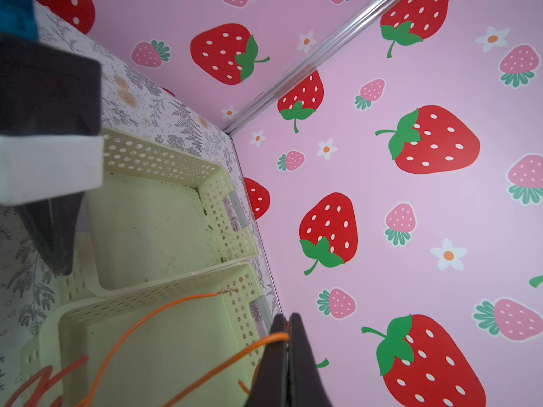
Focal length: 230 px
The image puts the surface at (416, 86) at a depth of 0.56 meters.
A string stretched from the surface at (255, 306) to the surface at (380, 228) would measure 0.34 meters.
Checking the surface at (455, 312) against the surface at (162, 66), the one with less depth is the surface at (455, 312).
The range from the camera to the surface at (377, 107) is 0.61 meters.
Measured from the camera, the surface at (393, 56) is 0.61 meters away.
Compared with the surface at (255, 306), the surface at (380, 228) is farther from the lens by 0.12 meters.
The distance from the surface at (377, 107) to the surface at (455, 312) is 0.49 meters.
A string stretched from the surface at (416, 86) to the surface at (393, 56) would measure 0.12 meters.
